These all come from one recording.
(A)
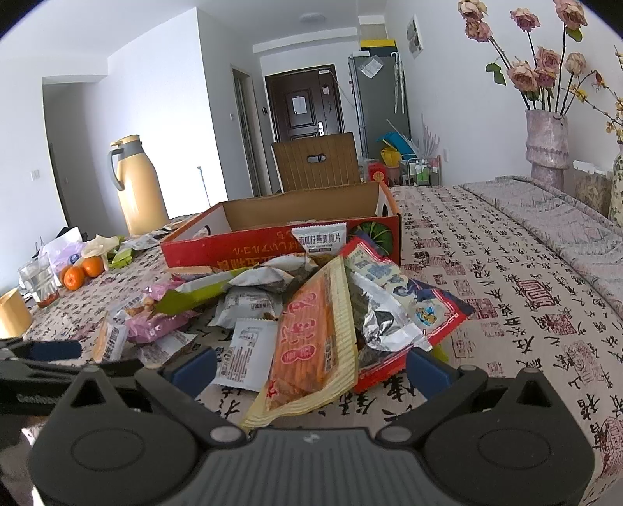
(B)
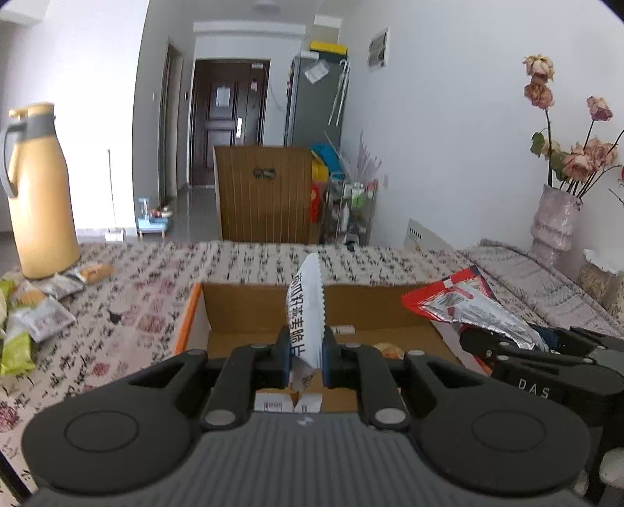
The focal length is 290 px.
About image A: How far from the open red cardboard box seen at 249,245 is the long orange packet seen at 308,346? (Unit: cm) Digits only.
19.2
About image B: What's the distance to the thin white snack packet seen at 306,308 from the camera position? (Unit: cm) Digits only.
12.3
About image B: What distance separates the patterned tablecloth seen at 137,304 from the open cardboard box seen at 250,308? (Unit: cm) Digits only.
17.6
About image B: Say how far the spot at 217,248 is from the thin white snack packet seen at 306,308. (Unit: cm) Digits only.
46.1
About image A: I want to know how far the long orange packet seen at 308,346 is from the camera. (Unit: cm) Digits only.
19.8
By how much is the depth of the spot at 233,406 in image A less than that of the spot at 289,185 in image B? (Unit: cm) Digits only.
91.0
